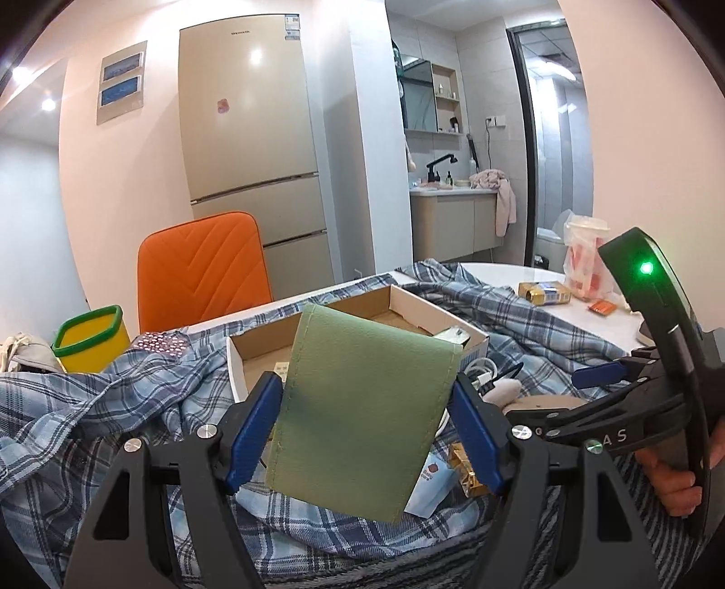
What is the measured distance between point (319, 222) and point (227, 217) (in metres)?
0.642

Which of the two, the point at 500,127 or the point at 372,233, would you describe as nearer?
the point at 372,233

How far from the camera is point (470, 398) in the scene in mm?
92

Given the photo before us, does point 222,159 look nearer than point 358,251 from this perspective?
Yes

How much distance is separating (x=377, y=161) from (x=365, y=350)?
50.41 inches

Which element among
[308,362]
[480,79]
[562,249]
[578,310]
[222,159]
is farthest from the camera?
[562,249]

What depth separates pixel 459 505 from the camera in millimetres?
142

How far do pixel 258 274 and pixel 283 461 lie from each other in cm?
44.4

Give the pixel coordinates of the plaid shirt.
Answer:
(91, 407)

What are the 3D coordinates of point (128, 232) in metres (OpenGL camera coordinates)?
(-1.286, 0.387, -1.097)

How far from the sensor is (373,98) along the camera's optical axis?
1059 mm

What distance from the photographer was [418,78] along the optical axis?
146.1cm

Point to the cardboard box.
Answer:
[475,340]

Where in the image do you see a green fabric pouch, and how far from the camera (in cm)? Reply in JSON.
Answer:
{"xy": [362, 403], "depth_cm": 10.8}

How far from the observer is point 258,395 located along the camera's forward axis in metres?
0.092

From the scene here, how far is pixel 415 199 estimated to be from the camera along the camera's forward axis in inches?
56.86

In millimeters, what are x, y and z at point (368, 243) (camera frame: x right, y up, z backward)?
(38, 294, -1385)

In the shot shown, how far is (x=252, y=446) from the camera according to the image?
3.07 inches

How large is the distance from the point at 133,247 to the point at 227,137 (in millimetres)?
890

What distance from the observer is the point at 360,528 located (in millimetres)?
142
